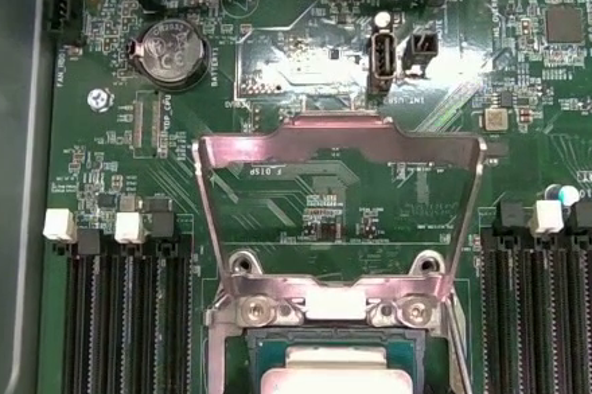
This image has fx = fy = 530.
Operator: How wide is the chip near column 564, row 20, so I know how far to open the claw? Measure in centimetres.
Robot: 1.1 centimetres
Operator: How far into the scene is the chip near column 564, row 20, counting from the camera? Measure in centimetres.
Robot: 16.6 centimetres
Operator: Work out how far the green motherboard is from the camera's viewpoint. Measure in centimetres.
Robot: 16.5 centimetres
